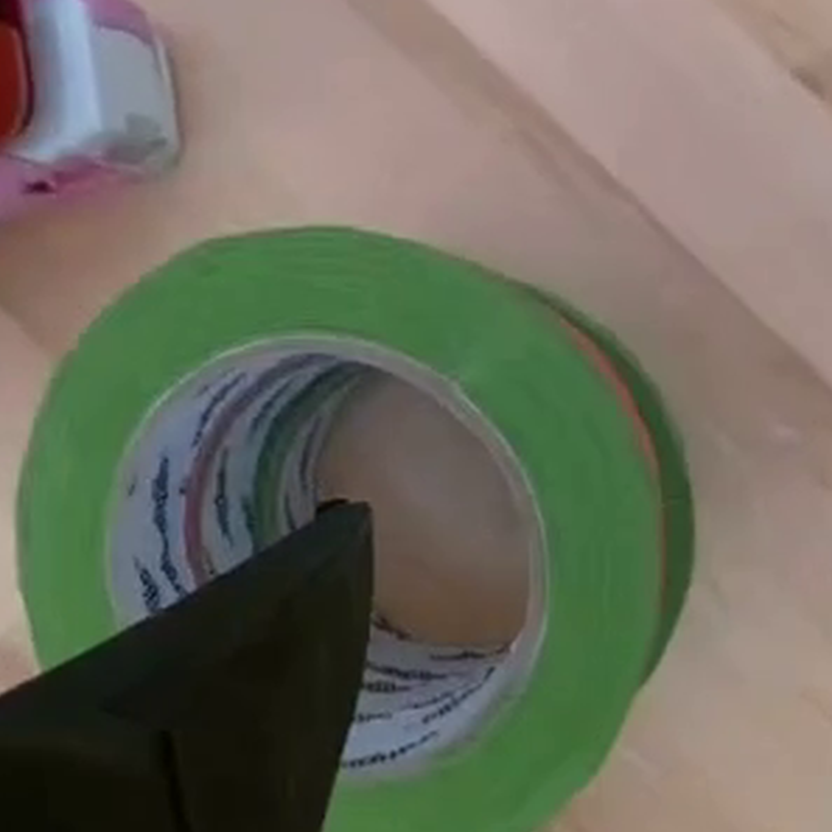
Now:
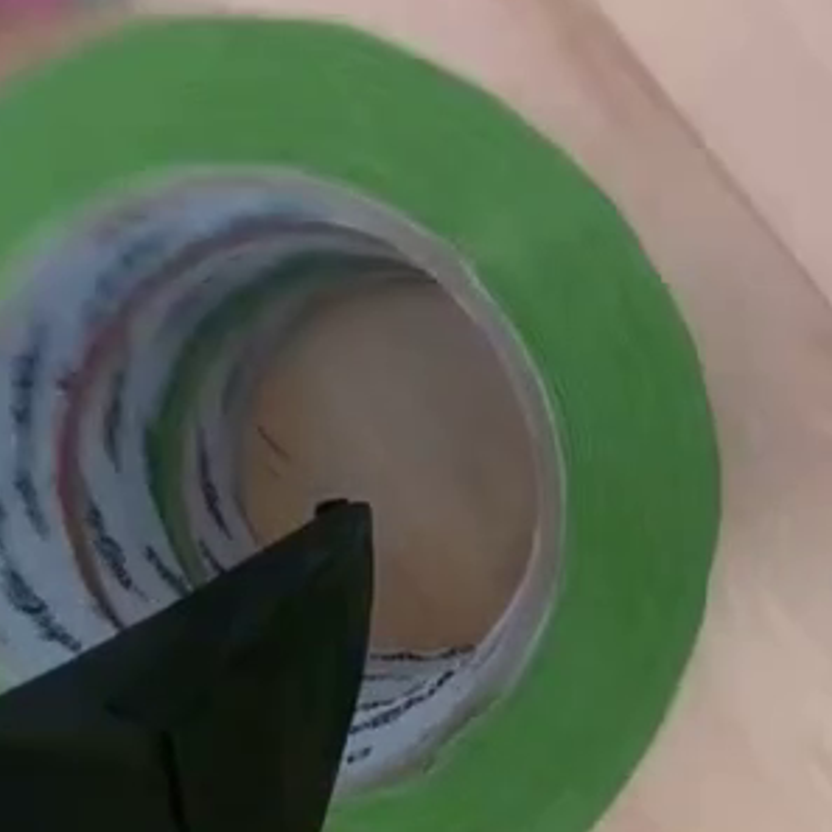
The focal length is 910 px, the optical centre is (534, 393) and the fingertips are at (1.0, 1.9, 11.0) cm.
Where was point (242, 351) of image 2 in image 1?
[308, 435]
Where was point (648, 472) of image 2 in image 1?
[600, 518]
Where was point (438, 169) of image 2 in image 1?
[422, 320]
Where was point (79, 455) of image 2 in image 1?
[202, 538]
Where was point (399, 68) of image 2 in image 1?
[385, 252]
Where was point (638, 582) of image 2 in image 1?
[602, 597]
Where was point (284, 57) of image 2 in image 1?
[304, 259]
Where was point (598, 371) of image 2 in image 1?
[556, 452]
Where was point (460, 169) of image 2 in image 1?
[438, 318]
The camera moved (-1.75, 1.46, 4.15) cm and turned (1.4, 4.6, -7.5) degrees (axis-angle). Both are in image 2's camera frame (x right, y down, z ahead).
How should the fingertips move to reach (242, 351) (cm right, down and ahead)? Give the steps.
Same point in image 1: (308, 435)
Lens distortion: small
Corrected for the turn = (308, 435) rotated by (-1.4, -4.6, 7.5) degrees = (223, 423)
Disparity in y = 423 - 351 = 72 px
Pixels from centre = 423 - 393 = 30 px
Depth = (focal length * move down - pixels from centre * move ahead) / disparity = (910 * 1.46 - 30 * 4.15) / 72 = (1328.6 - 124.5) / 72 = 1204.1 / 72 = 16.7 cm
Right of the camera = (x - centre x) * depth / focal length = (242 - 534) * 16.7 / 910 = -5.4 cm
Down from the camera = (y - centre y) * depth / focal length = (351 - 393) * 16.7 / 910 = -0.8 cm
From the fingertips = (right, down, depth) - fingertips = (-5.4, -0.8, 16.7) - (1.0, 1.9, 11.0) = (-6.4, -2.7, 5.7) cm
Is that point where the fingertips would close? no
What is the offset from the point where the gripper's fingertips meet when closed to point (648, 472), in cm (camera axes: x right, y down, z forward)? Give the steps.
Same point in image 1: (600, 518)
Lens distortion: small
Corrected for the turn = (600, 518) rotated by (-1.4, -4.6, 7.5) degrees = (509, 543)
Disparity in x = 509 - 648 = -139 px
Pixels from centre = 509 - 534 = -25 px
Depth = (focal length * move right - pixels from centre * move ahead) / disparity = (910 * (-1.75) - (-25) * 4.15) / (-139) = (-1592.5 - (-103.75)) / (-139) = -1488.75 / (-139) = 10.7 cm
Right of the camera = (x - centre x) * depth / focal length = (648 - 534) * 10.7 / 910 = 1.3 cm
Down from the camera = (y - centre y) * depth / focal length = (472 - 393) * 10.7 / 910 = 0.9 cm
From the fingertips = (right, down, depth) - fingertips = (1.3, 0.9, 10.7) - (1.0, 1.9, 11.0) = (0.3, -1.0, -0.3) cm
Is that point where the fingertips would close? maybe
